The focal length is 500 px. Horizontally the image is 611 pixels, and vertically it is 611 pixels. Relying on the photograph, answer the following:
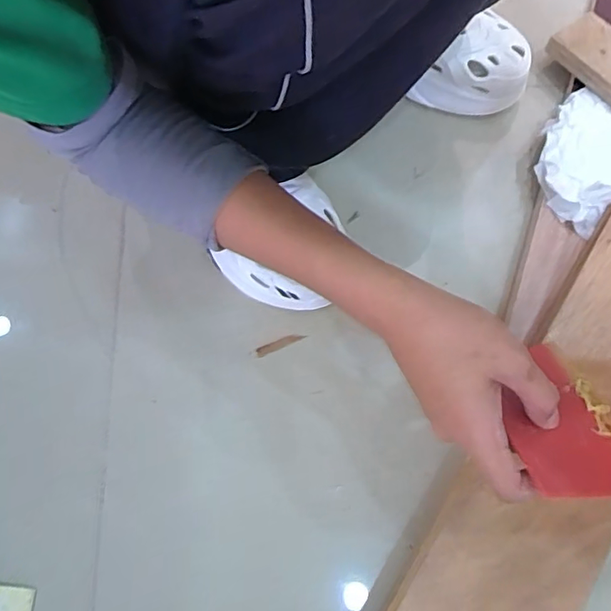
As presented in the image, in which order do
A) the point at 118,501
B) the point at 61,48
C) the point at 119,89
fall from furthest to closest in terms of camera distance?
the point at 118,501 → the point at 119,89 → the point at 61,48

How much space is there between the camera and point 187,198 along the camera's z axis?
30.4 cm

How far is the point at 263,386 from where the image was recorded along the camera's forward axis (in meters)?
0.452

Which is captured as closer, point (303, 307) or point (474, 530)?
point (474, 530)

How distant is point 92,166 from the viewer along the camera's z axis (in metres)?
0.305

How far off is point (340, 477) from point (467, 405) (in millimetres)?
195

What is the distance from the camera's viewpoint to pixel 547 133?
0.487 metres

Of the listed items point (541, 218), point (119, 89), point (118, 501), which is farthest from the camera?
point (541, 218)

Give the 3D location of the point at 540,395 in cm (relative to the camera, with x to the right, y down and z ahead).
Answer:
(12.9, 4.9, 27.2)

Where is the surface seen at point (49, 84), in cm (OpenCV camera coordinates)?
(-12.9, -11.1, 24.9)

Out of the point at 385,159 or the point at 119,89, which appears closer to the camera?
the point at 119,89

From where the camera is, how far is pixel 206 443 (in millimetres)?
437

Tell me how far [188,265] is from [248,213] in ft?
0.627

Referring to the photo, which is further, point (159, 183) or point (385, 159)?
point (385, 159)

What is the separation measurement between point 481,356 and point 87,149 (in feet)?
0.838

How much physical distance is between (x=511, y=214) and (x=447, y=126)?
11.6cm

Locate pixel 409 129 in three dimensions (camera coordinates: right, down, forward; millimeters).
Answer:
(109, -185, 522)

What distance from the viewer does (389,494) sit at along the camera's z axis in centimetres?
42.1

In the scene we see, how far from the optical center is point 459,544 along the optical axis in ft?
1.225

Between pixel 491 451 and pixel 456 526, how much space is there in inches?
5.82

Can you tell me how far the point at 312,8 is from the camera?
8.00 inches

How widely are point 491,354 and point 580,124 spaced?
0.370 meters

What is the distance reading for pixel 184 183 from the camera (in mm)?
299
